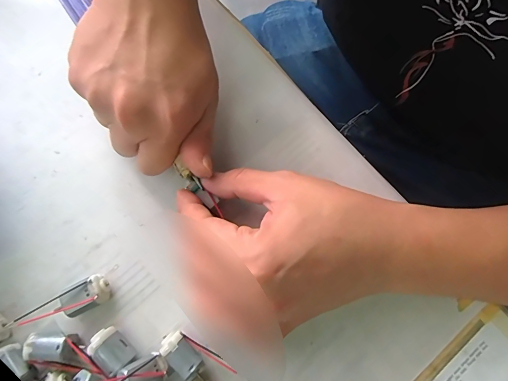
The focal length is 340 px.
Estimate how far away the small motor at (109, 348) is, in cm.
21.2
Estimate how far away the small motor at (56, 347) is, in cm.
21.1
